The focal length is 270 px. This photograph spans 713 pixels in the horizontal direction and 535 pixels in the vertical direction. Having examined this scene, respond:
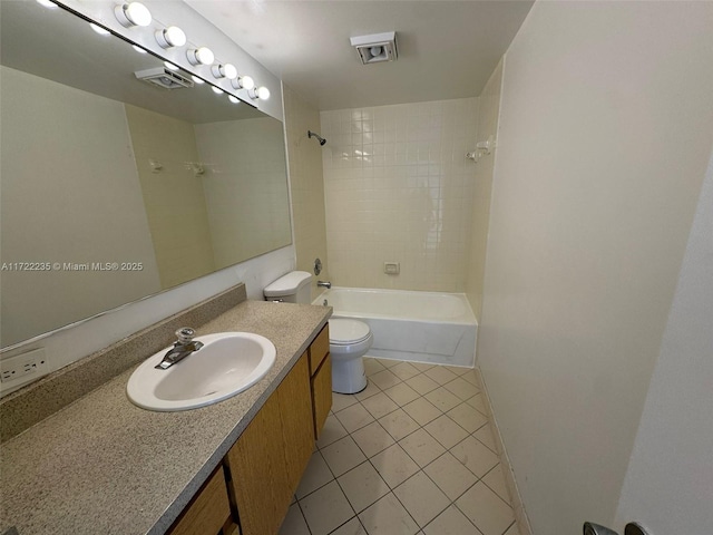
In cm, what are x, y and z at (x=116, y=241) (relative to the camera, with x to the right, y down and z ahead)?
(-82, -9, 91)

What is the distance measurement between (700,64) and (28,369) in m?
1.55

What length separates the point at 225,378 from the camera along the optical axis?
1084mm

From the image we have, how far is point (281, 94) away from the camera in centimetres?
190

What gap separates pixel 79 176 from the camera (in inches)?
31.9

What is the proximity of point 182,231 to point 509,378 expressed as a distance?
5.65ft

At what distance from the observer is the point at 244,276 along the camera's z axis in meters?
1.56

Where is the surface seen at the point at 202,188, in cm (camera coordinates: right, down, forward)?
(-75, -38, 129)

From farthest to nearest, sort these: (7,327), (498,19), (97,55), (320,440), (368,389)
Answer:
(368,389)
(320,440)
(498,19)
(97,55)
(7,327)

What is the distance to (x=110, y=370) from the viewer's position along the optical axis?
2.81ft

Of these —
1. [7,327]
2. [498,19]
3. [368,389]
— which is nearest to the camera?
[7,327]

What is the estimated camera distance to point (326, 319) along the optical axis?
133 centimetres

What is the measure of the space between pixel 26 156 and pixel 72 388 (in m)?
0.64

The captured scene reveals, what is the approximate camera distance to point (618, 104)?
0.62 metres

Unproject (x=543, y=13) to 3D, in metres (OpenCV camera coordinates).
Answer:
(0.75, -1.02, 1.07)

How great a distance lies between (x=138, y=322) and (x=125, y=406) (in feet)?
1.08

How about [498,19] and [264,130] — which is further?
[264,130]

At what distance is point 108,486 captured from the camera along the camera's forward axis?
0.53 meters

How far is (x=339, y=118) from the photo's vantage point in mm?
2586

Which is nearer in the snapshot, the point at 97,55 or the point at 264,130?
the point at 97,55

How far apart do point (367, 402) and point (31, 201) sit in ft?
6.03

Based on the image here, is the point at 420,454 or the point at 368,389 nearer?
the point at 420,454

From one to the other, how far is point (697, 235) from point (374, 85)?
211 cm
